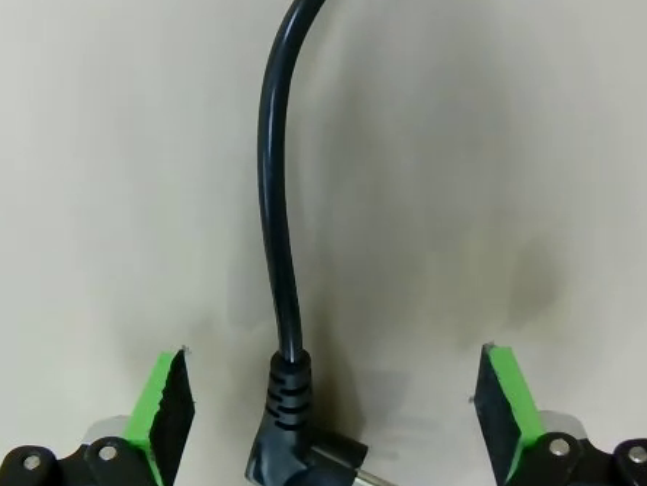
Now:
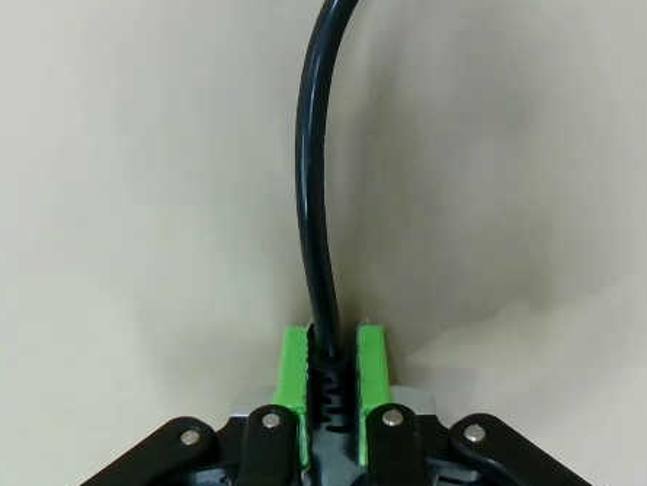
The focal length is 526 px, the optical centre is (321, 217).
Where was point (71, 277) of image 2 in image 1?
[42, 347]
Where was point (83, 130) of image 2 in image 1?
[45, 221]
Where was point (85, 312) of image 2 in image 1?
[55, 378]
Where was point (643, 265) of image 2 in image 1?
[557, 330]
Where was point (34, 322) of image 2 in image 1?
[11, 385]
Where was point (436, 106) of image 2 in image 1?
[350, 200]
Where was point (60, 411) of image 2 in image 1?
hidden
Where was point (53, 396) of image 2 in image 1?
hidden
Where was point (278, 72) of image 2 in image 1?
[208, 173]
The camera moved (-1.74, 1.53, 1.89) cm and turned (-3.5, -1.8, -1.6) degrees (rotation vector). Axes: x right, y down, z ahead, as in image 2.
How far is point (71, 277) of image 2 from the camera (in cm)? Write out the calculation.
Same point in image 1: (42, 347)
Lens distortion: too large to triangulate
Depth ~ 16.2 cm
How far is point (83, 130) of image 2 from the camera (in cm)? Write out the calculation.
Same point in image 1: (45, 221)
Lens distortion: too large to triangulate
Depth ~ 14.8 cm
